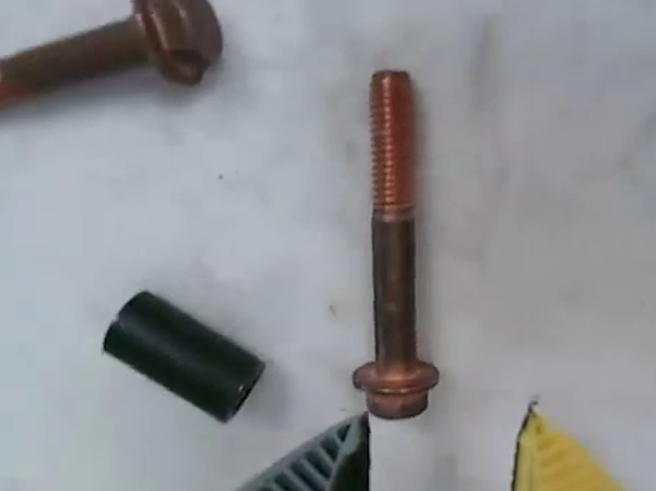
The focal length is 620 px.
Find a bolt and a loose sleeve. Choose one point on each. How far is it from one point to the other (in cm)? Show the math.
Bolt: pixel (395, 255), depth ≈ 14.9 cm
Loose sleeve: pixel (185, 353), depth ≈ 15.6 cm
Offset in the image plane ≈ 5.8 cm
Depth offset = 15.6 - 14.9 = 0.7 cm
Distance = sqrt(offset in the image plane^2 + depth offset^2) = sqrt(5.8^2 + 0.7^2) = 5.8 cm
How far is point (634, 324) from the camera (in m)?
0.154
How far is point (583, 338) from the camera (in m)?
0.157
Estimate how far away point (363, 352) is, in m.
0.168
